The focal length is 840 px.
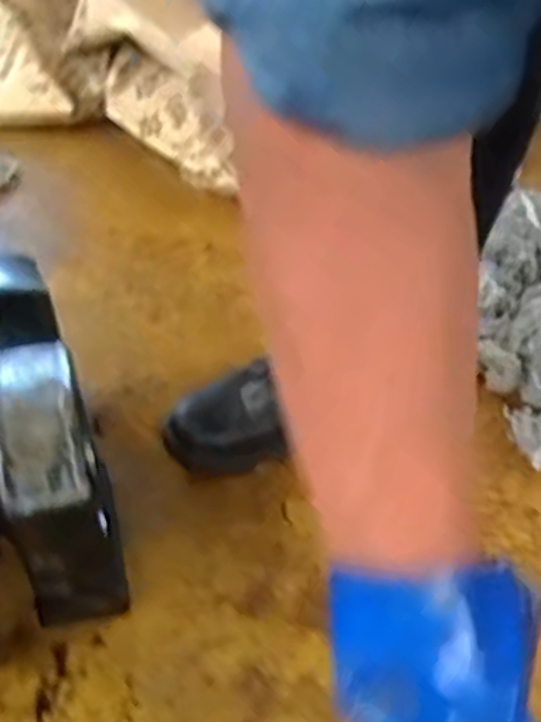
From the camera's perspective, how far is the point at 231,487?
814mm

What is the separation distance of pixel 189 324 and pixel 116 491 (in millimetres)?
254

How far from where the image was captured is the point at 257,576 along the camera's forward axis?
28.69 inches

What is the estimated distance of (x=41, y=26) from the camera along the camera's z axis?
1.179m

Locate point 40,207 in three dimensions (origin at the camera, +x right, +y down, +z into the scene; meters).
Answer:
(-0.291, -0.187, 1.147)

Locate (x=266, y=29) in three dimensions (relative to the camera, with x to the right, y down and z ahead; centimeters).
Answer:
(0.0, -8.6, 24.6)

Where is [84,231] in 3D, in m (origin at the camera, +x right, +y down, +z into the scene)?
(-0.229, -0.153, 1.108)

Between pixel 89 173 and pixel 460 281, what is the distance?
3.146ft

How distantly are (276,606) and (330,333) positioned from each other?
1.591 feet

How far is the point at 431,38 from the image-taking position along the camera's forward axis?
248 mm

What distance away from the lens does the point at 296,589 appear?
0.724 meters

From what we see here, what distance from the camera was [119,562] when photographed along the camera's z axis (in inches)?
28.73

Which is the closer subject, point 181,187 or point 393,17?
point 393,17

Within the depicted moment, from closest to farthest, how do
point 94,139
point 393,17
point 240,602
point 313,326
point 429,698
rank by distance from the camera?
point 393,17
point 313,326
point 429,698
point 240,602
point 94,139

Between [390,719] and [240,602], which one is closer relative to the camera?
[390,719]

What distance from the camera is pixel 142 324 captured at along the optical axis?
3.201ft

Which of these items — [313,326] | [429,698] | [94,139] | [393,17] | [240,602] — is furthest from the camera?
[94,139]

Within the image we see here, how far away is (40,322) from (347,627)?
60.2cm

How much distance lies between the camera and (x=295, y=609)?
715 millimetres

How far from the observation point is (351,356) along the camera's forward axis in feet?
0.938

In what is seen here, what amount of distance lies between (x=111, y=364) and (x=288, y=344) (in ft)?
2.171

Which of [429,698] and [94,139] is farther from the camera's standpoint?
[94,139]

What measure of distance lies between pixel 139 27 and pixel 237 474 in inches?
21.58
